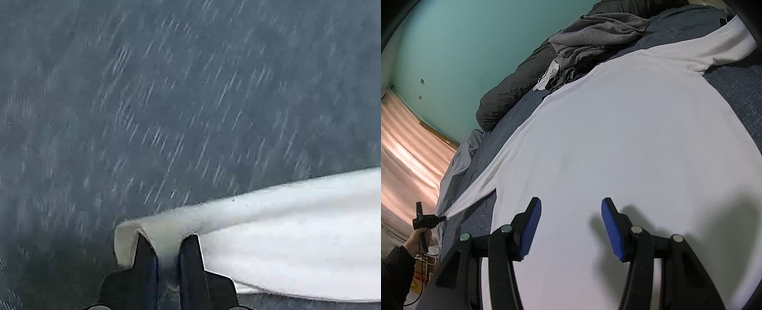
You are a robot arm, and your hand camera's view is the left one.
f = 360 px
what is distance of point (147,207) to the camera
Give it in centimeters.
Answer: It's roughly 17.8 cm from the lens.
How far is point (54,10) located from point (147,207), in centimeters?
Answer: 13.6 cm or so.
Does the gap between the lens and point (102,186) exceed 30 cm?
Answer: No
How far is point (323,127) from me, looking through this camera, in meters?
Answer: Around 0.220 m.
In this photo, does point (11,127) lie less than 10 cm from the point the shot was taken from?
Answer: No
